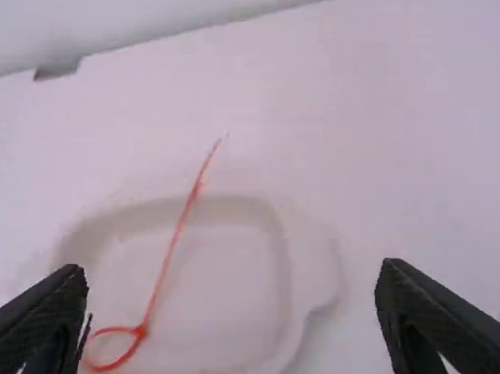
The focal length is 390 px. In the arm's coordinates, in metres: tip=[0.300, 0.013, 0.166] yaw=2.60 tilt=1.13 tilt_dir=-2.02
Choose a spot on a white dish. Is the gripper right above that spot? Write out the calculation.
White dish: at (308, 257)
Spot straight below the gripper: below the picture
Offset right in the picture ≈ 0.018 m
Offset up in the picture ≈ 0.073 m
Picture right, in the arm's axes = (cos(yaw), sin(yaw)) = (cos(2.60), sin(2.60)) = (-0.857, 0.516)
Picture up, in the arm's axes = (-sin(yaw), cos(yaw)) = (-0.516, -0.857)
Move = offset right × picture right + offset up × picture up = 0.018 × (-0.857, 0.516) + 0.073 × (-0.516, -0.857) = (-0.053, -0.053) m
Goal = tip + move = (0.300, 0.013) + (-0.053, -0.053) = (0.247, -0.040) m
Length of the move = √((-0.053)² + (-0.053)²) = 0.075 m
Lined up (within 0.02 m)? 0.075 ≥ 0.02, so no
